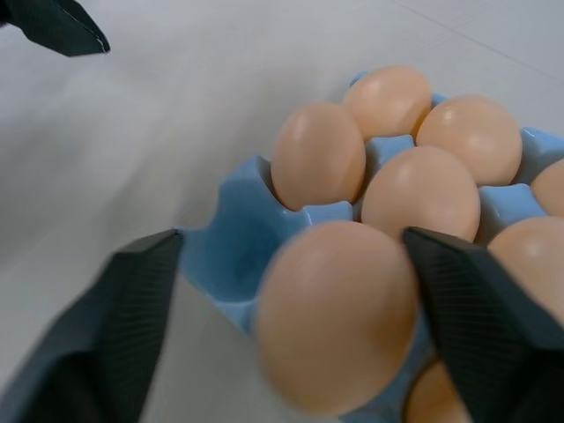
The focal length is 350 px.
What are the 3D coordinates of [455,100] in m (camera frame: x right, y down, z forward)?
(0.073, -0.045, 0.141)

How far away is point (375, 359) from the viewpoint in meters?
0.07

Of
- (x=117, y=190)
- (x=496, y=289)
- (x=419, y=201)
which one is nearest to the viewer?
(x=496, y=289)

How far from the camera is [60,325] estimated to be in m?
0.06

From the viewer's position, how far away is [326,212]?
0.12 metres

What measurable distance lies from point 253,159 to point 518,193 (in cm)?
9.9

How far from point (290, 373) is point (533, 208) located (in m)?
0.10

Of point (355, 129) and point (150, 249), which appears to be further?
point (355, 129)

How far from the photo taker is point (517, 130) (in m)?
0.14

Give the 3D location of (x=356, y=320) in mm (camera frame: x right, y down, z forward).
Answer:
(17, 23, 74)

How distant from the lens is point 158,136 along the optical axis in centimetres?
20.6

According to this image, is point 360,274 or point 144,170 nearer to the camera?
point 360,274

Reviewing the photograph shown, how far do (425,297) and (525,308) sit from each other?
0.94 inches

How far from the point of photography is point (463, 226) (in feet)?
0.35

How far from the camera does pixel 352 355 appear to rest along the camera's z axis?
0.242ft

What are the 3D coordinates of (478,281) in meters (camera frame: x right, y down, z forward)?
(0.039, 0.013, 0.066)

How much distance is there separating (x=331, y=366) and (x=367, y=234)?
32 millimetres

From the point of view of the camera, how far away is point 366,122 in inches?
5.83

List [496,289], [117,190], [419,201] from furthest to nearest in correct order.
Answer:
[117,190]
[419,201]
[496,289]

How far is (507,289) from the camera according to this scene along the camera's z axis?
0.209ft

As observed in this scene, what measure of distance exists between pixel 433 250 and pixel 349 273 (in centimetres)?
2.1

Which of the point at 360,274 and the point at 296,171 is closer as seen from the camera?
the point at 360,274
